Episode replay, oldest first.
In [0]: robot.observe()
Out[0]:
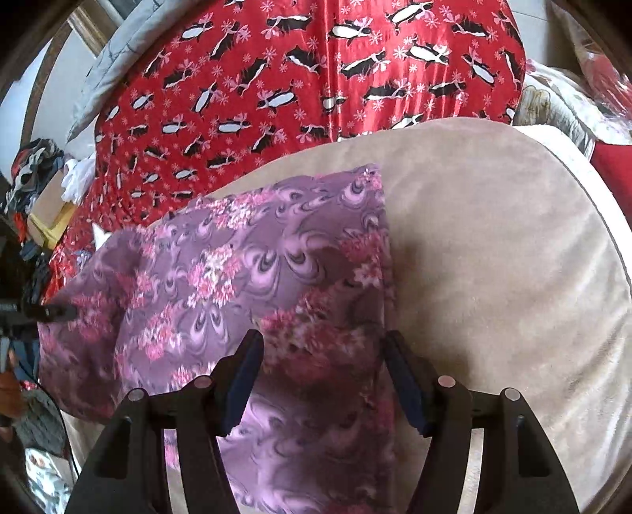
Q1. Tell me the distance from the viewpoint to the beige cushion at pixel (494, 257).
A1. 12.5 centimeters

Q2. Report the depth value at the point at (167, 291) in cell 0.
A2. 21.7 centimeters

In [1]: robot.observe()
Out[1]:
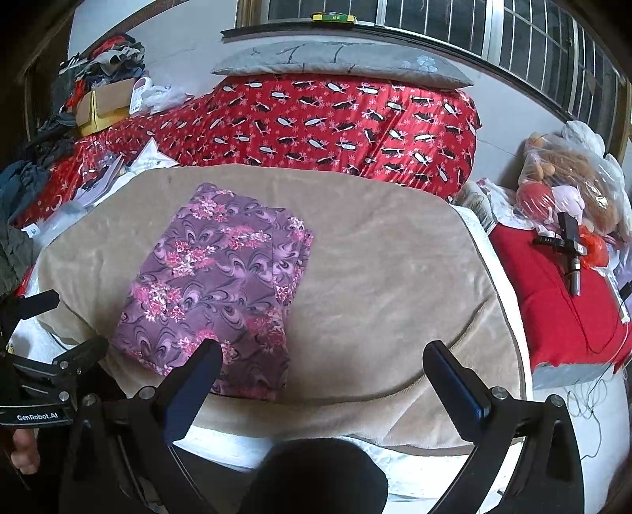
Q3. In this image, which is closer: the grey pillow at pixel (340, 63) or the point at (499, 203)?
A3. The grey pillow at pixel (340, 63)

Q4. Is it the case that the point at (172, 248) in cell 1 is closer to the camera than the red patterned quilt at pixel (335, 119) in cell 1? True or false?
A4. True

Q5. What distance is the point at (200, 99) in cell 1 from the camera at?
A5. 55.4 centimeters

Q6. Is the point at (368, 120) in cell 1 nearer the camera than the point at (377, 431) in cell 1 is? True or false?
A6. False

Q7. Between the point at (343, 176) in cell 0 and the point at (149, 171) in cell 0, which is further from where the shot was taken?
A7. The point at (149, 171) in cell 0

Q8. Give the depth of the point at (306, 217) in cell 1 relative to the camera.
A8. 42.6 centimeters

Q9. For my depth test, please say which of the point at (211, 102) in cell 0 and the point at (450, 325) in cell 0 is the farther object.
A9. The point at (211, 102) in cell 0

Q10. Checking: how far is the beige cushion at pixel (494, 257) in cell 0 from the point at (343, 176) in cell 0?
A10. 13.8 centimeters

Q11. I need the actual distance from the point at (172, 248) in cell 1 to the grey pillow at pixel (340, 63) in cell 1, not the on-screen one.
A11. 54.0 centimeters

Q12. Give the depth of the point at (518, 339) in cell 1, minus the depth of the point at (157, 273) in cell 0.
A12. 3.8 centimeters

